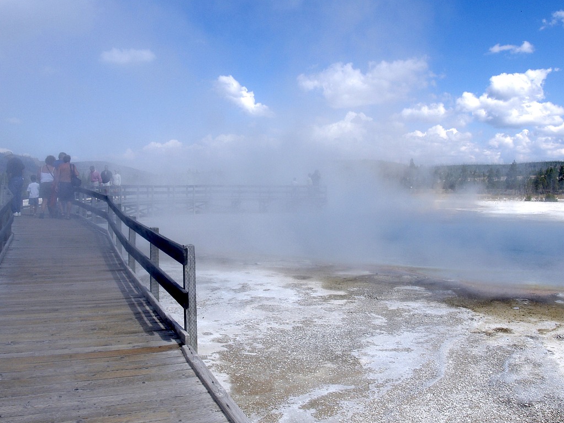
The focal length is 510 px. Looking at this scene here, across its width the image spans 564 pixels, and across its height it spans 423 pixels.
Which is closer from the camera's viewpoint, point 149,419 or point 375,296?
point 149,419

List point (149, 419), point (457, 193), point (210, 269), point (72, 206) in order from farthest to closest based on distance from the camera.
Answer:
point (457, 193), point (72, 206), point (210, 269), point (149, 419)

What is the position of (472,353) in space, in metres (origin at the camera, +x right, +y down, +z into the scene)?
(2.22, 1.66, 6.07)

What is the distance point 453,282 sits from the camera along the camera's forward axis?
34.9 feet

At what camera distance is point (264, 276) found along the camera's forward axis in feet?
34.7

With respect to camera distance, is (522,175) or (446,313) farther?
(522,175)

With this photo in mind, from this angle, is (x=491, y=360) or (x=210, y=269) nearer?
(x=491, y=360)

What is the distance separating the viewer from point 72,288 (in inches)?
234

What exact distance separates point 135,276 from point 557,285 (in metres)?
8.67

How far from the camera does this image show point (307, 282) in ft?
33.2

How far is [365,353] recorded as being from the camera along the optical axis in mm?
5940

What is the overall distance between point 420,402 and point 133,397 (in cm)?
275

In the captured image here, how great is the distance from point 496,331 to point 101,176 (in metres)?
17.2

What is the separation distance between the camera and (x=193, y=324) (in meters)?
4.08

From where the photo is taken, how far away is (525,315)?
797 centimetres

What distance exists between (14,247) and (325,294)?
5.51 m

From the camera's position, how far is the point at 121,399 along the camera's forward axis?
306 centimetres

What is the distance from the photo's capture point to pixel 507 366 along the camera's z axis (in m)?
5.64

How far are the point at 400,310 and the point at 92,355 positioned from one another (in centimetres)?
537

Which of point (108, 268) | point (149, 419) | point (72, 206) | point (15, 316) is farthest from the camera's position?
point (72, 206)

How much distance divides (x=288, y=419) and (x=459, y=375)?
2065 mm

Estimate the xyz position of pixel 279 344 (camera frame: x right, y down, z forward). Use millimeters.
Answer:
(-39, 1625, 6184)

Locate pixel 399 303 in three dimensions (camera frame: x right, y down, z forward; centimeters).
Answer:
(194, 152, 850)
